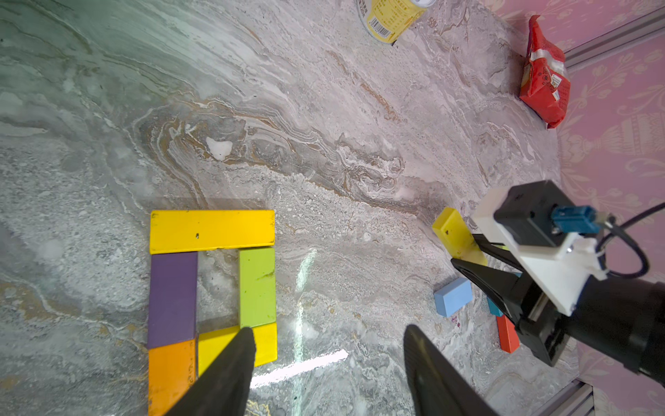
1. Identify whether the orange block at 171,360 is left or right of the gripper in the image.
Easy: left.
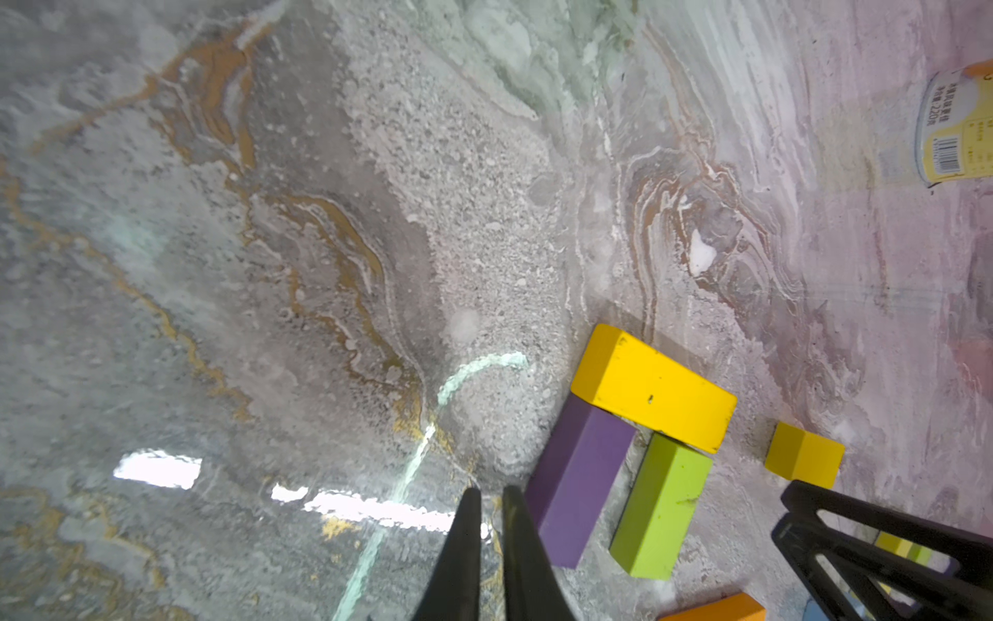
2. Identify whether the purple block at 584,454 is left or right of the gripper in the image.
Easy: right.
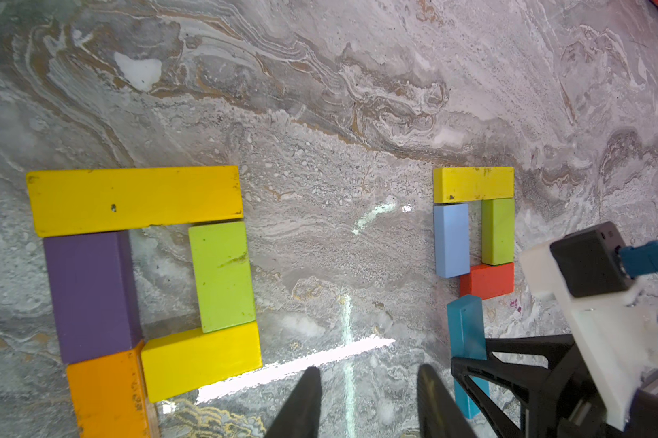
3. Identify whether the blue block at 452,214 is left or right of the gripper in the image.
Easy: right.
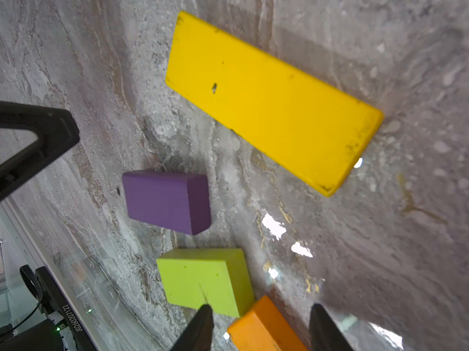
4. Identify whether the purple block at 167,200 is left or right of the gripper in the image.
Easy: left.
